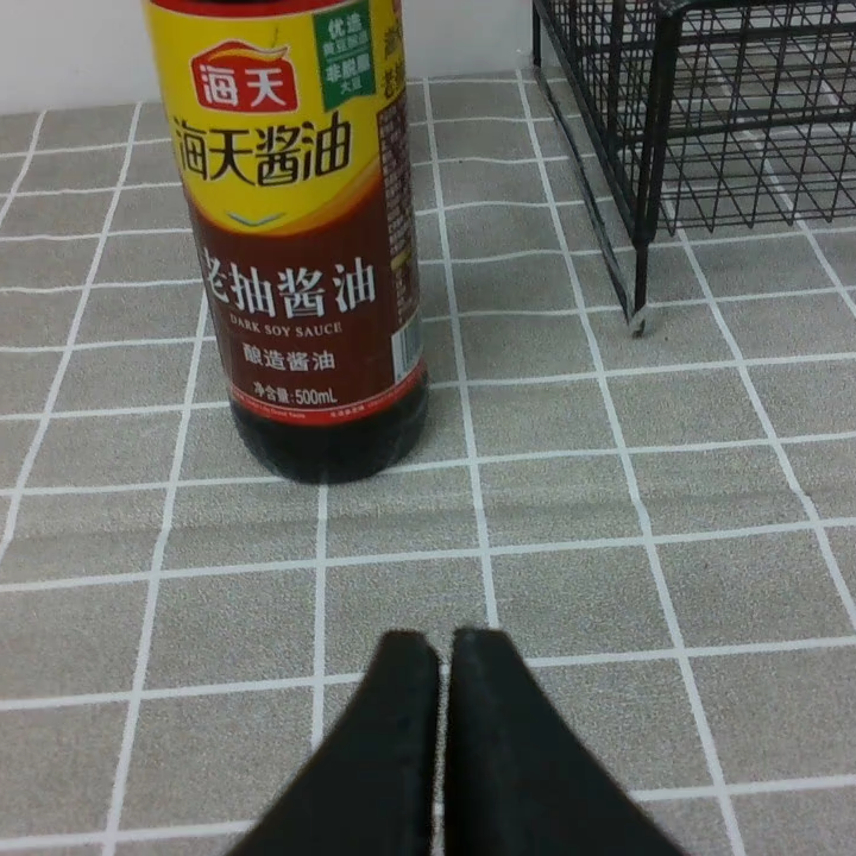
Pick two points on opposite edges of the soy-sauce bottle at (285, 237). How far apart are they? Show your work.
True size ≈ 6.1 cm
Edge pixels: (195, 244), (413, 228)
Size in the image = √((413 − 195)² + (244 − 228)²) = 219 px
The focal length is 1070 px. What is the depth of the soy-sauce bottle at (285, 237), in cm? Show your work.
Distance from the camera = focal length × true size ÷ size in the image = 1070 × 6.1 ÷ 219 = 29.8 cm
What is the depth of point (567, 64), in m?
0.518
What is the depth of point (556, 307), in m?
0.425
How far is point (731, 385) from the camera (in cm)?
38.2
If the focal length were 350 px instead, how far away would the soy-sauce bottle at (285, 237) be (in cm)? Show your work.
Distance from the camera = focal length × true size ÷ size in the image = 350 × 6.1 ÷ 219 = 9.7 cm
